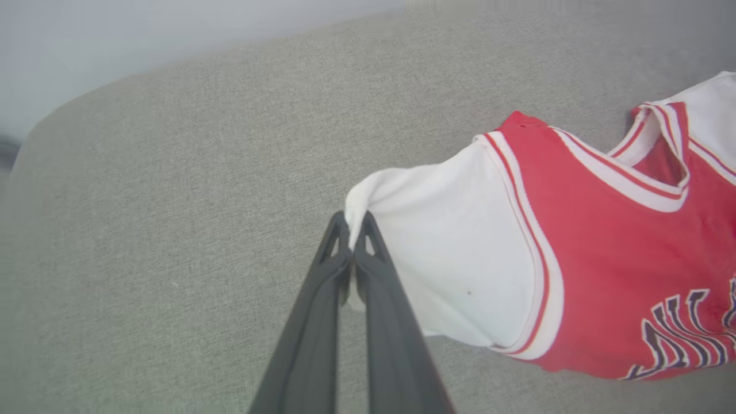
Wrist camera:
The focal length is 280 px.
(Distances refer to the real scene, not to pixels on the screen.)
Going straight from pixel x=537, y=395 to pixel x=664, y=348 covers 0.09 m.
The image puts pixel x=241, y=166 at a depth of 0.25 m.
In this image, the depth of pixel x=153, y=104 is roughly 0.30 m.
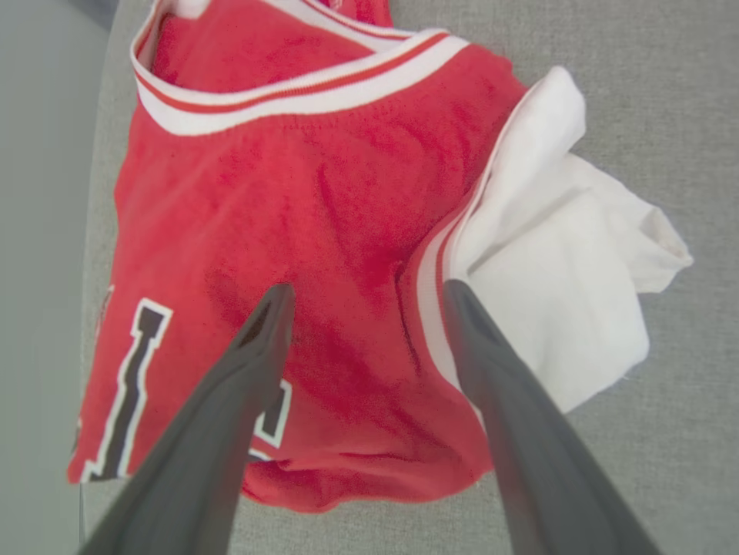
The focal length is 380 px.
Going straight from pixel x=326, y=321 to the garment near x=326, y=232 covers 0.03 m.
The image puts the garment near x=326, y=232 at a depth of 0.12 m.
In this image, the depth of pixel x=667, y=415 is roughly 0.14 m.
